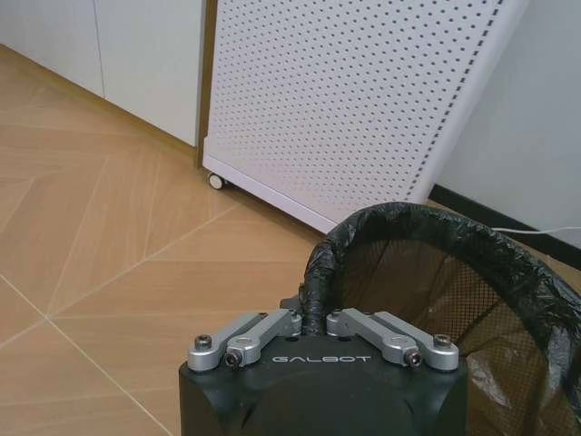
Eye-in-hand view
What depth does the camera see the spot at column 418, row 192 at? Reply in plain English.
That's 70.3 cm.

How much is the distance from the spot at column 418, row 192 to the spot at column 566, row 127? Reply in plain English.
It comes to 57.8 cm.

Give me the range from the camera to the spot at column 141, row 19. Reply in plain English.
91.1 cm or so.

